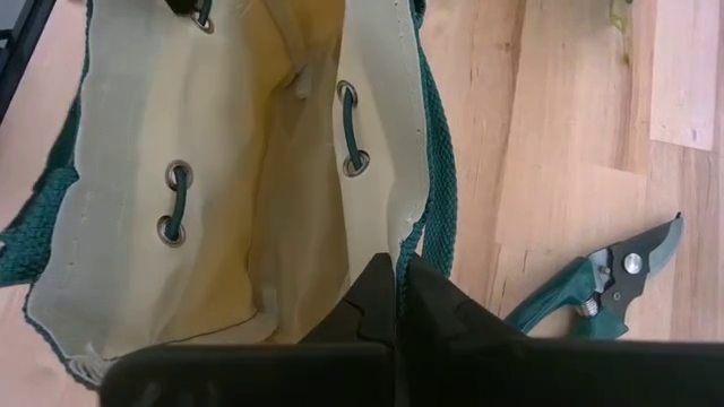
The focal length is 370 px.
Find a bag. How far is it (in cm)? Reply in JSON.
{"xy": [250, 169], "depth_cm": 21.4}
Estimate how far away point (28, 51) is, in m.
0.256
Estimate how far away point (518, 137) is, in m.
0.244
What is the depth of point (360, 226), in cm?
11.8
